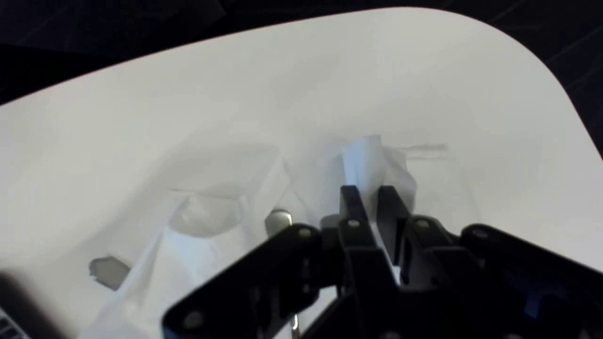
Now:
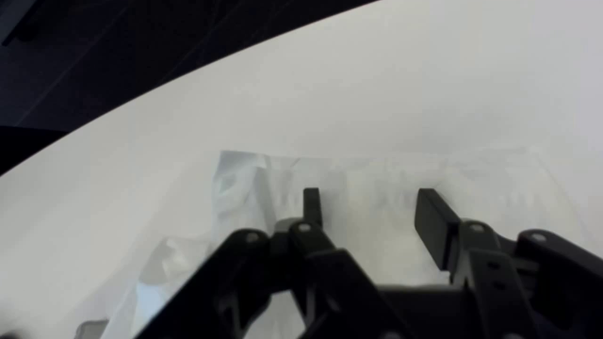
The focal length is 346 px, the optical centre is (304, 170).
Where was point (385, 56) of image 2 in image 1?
[368, 55]
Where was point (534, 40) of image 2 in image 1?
[469, 62]
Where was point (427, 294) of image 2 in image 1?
on the gripper
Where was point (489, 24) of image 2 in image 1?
[443, 44]
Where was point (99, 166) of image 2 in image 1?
[96, 119]
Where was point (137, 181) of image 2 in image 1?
[139, 136]
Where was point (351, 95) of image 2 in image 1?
[339, 83]
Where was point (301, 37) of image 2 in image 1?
[304, 27]
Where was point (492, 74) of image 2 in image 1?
[439, 82]
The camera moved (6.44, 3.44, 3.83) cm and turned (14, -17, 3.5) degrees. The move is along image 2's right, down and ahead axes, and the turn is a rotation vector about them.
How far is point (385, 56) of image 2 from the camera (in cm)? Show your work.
Same point in image 1: (368, 55)
Lens distortion: small
Corrected for the turn = (368, 55) rotated by (-14, 17, -3.5) degrees = (472, 130)
Parallax in x = 472 - 385 = 87 px
Pixels from centre = 472 - 304 = 168 px
Depth = (focal length × move right - pixels from centre × move ahead) / parallax = (346 × 6.44 - 168 × 3.83) / 87 = (2228.24 - 643.44) / 87 = 1584.8 / 87 = 18.2 cm
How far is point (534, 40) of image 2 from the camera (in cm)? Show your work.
Same point in image 1: (469, 62)
Lens distortion: small
Corrected for the turn = (469, 62) rotated by (-14, 17, -3.5) degrees = (600, 123)
Parallax in y = 123 - 40 = 83 px
Pixels from centre = 123 - 170 = -47 px
Depth = (focal length × move down - pixels from centre × move ahead) / parallax = (346 × 3.44 - (-47) × 3.83) / 83 = (1190.24 - (-180.01)) / 83 = 1370.25 / 83 = 16.5 cm
